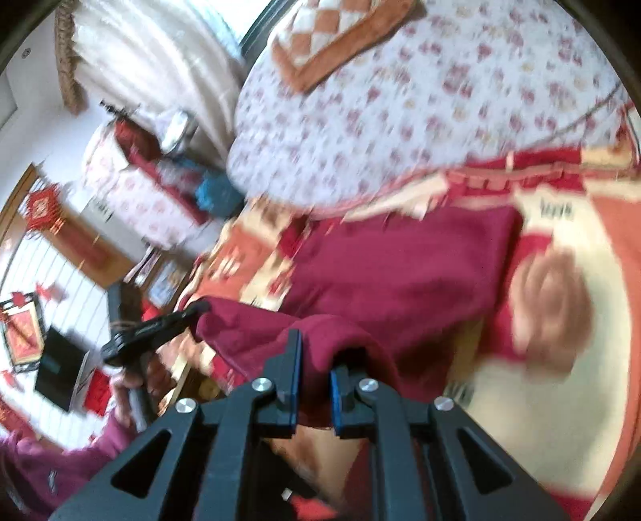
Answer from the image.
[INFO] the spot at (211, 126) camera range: 84 cm
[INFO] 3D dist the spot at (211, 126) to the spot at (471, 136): 96 cm
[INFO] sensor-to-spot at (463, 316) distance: 18 cm
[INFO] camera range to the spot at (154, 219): 142 cm
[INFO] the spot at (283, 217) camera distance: 73 cm
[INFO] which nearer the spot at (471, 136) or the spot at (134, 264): the spot at (471, 136)
